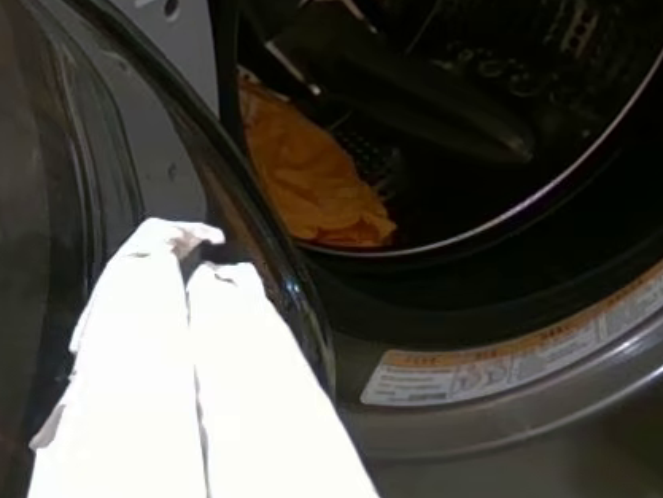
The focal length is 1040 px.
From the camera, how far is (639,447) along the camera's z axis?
31.89 inches

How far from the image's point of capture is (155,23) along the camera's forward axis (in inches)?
15.14

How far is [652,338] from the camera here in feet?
2.52

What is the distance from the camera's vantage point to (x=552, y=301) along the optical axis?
732mm

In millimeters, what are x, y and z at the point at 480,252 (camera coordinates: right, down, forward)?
(97, 3, 776)

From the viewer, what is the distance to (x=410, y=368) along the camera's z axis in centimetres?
68.7

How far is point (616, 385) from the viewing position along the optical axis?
755 millimetres

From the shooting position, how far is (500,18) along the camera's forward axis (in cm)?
106.9

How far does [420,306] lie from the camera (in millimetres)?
700

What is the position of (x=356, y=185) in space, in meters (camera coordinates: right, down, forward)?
(0.014, -0.055, 0.932)

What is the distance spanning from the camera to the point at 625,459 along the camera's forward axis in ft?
2.65
